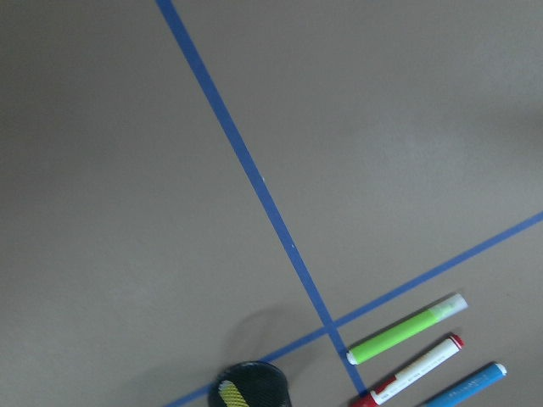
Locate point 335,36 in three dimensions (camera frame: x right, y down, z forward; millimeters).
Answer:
(50, -131, 305)

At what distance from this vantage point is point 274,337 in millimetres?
388

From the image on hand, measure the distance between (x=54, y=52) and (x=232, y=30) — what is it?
126mm

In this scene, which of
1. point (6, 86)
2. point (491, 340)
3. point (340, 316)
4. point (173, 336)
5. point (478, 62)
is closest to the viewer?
point (6, 86)

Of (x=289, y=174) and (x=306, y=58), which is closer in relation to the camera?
(x=306, y=58)

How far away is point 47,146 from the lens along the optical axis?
294 millimetres

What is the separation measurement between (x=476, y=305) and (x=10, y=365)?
45.9 centimetres

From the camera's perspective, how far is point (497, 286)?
419 millimetres

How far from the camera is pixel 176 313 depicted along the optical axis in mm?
360

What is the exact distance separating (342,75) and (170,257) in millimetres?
209

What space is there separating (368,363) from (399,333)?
5.0 cm

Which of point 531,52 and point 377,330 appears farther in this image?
point 377,330

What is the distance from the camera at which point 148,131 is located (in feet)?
0.99

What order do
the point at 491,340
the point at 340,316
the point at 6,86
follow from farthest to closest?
the point at 491,340
the point at 340,316
the point at 6,86

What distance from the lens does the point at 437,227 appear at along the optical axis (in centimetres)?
38.0

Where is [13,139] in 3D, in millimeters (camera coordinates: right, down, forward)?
(-190, -48, 288)

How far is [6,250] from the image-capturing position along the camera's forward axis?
1.030 ft

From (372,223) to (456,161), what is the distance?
0.311ft

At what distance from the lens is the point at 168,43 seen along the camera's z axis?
28.6 centimetres

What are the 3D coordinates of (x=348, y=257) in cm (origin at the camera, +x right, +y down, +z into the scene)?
(7.3, 5.0, 37.3)

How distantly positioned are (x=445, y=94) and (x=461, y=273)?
184mm

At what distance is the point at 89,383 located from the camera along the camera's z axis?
1.207 ft

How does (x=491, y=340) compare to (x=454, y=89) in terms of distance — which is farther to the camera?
(x=491, y=340)
